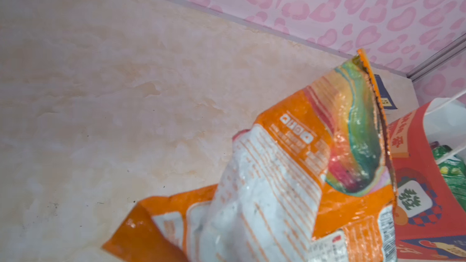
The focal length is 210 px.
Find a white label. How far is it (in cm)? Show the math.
Pixel: (416, 203)
Opposite edges: (401, 207), (423, 190)
Size in pixels = sqrt((423 - 401)^2 + (207 - 190)^2) = 28 px
Physical size ≈ 3.4 cm
Depth = focal length * physical size / size in pixels = 210 * 3.4 / 28 = 25.5 cm
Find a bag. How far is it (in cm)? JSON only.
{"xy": [306, 184], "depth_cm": 8.3}
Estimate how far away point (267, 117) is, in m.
0.102
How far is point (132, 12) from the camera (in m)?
0.430
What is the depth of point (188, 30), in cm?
46.9
